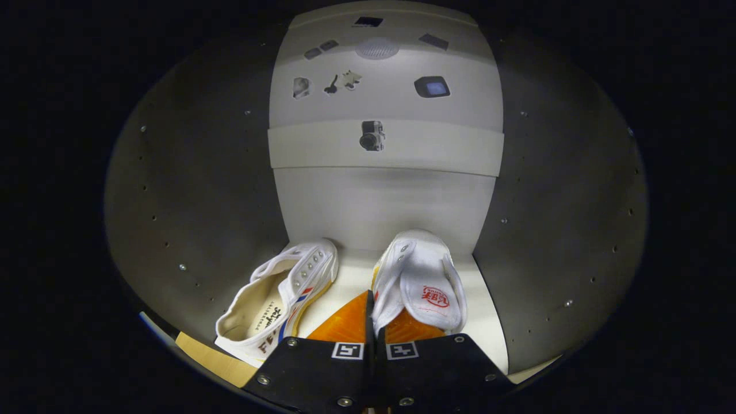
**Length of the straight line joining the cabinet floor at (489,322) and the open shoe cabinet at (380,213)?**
Looks like 23.5 cm.

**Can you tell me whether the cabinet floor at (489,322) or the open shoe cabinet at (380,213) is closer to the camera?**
The cabinet floor is closer.

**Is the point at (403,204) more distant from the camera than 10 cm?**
Yep.

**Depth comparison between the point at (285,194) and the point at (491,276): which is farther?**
The point at (285,194) is deeper.

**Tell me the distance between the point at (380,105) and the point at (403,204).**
The distance is about 16.1 cm.

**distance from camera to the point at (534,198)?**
Its depth is about 13.8 cm.

